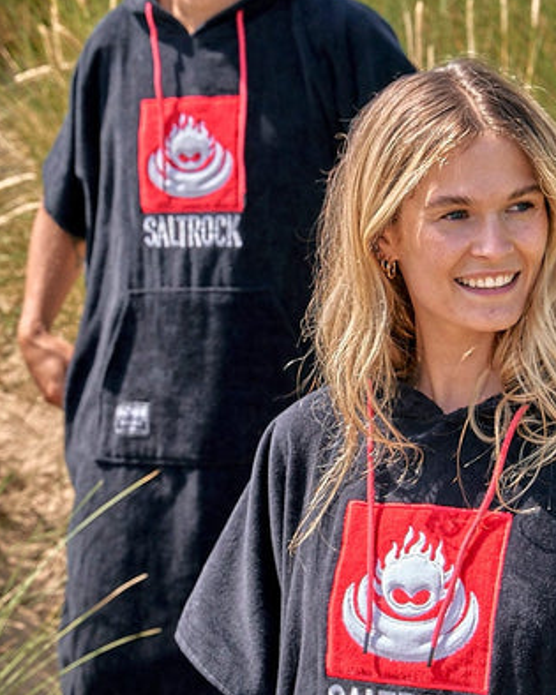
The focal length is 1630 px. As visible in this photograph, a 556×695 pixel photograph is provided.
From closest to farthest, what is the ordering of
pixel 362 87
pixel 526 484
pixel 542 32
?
1. pixel 526 484
2. pixel 362 87
3. pixel 542 32

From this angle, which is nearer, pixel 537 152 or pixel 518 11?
pixel 537 152

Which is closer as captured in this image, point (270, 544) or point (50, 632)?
point (270, 544)

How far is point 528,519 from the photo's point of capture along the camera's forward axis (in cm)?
182

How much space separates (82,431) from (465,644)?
5.11 feet

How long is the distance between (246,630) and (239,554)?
0.35 ft

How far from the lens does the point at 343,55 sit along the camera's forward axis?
10.2ft

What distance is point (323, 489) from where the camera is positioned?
1.97 meters

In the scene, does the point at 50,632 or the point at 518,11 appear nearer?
the point at 50,632

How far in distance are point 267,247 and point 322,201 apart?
14cm

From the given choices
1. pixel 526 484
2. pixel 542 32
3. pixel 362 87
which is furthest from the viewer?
pixel 542 32

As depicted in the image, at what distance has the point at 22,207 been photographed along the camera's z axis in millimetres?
4911

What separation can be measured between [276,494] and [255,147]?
1177 millimetres

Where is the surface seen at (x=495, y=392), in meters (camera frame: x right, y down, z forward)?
(0.26, 0.05, 1.94)

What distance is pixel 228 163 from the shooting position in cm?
308

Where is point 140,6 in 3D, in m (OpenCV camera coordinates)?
(-0.27, -0.68, 3.24)

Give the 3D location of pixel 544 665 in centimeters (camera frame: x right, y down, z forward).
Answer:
(29, 35, 179)

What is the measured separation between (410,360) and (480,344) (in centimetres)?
12

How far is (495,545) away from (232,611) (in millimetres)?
412

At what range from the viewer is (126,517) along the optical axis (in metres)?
3.14

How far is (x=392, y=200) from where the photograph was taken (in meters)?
1.94

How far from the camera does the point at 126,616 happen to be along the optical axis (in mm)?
3127

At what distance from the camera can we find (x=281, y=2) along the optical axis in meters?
3.21
